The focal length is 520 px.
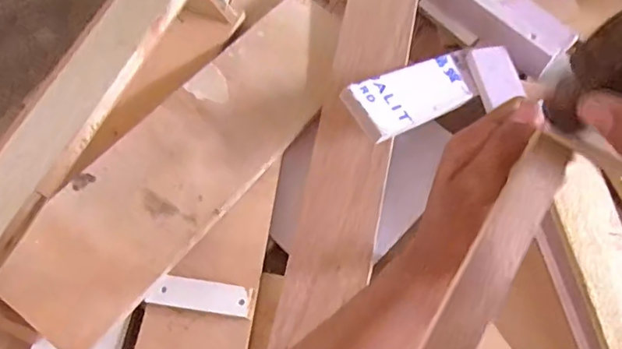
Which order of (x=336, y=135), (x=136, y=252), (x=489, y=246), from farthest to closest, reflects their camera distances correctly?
(x=336, y=135)
(x=136, y=252)
(x=489, y=246)

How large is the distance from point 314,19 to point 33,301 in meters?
0.493

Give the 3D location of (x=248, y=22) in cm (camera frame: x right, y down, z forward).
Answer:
(-8.9, -21.5, 73.7)

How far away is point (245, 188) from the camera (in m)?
0.625

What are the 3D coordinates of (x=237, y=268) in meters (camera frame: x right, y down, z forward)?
(-0.085, 0.109, 0.605)

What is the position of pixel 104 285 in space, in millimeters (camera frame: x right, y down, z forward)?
(-216, 116, 545)

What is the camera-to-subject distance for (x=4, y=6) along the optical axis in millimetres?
1508

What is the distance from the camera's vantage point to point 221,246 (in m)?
0.603

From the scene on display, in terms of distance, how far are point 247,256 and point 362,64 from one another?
0.291 meters

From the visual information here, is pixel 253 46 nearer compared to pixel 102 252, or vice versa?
pixel 102 252

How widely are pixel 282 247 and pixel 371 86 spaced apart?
0.214m

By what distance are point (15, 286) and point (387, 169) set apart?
41.4 cm

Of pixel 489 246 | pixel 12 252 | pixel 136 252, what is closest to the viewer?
pixel 489 246

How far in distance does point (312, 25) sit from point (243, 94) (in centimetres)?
15.6

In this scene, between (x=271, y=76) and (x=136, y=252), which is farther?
(x=271, y=76)

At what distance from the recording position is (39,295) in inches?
20.33

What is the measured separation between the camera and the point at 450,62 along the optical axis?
2.291ft

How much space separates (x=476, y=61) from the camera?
0.692 m

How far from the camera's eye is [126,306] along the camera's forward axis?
0.557 metres

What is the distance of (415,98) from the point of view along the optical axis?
629 millimetres

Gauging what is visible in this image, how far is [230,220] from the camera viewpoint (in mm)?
612

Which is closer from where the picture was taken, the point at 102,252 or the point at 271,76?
the point at 102,252

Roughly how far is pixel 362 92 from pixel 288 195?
0.153 metres
